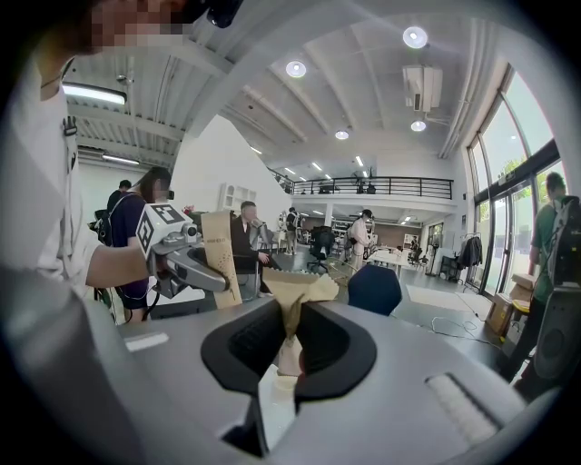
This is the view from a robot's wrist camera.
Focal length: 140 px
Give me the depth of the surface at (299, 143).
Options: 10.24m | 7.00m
7.00m

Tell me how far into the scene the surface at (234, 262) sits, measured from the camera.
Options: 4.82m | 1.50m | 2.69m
1.50m

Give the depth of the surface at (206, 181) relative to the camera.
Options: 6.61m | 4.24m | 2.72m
2.72m

